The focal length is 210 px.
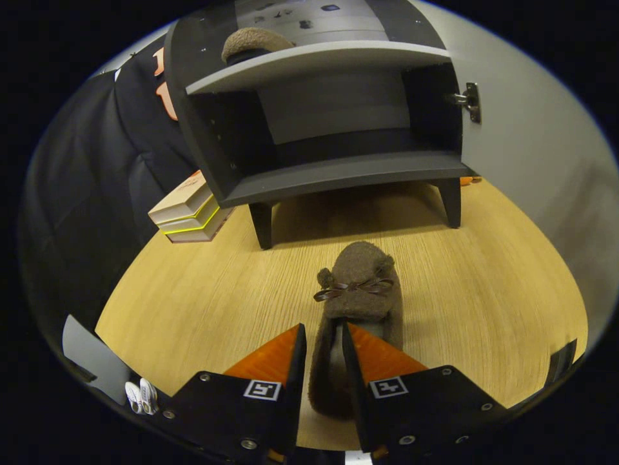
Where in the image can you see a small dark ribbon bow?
(354,288)

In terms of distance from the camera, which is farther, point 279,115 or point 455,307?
point 279,115

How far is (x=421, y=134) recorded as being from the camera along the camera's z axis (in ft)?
1.05

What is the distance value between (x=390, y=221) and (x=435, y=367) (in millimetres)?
248

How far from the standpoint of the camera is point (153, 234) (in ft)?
2.56

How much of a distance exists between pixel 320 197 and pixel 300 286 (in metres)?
0.23

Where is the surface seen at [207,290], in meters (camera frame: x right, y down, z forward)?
(-0.164, 0.104, 0.297)

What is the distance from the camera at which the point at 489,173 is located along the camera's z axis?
0.473 ft

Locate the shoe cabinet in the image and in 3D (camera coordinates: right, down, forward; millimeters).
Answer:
(324, 174), at (17, -81, 249)

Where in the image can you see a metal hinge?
[471,101]

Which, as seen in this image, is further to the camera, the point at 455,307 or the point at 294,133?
the point at 294,133

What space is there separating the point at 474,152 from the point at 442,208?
0.526 feet

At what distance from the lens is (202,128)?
0.694ft

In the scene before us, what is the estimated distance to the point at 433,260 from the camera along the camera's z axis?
9.28 inches

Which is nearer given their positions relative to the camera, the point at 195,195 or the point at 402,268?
the point at 402,268

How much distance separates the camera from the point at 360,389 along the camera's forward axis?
0.207 feet

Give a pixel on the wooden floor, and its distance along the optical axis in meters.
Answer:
(485,290), 0.176 meters

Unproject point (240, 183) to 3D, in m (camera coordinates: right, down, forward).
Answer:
(-0.102, -0.083, 0.295)

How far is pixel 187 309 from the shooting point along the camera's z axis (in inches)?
10.90

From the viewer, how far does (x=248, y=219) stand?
1.419 feet

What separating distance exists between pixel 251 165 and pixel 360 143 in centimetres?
19.0

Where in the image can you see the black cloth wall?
(91,181)
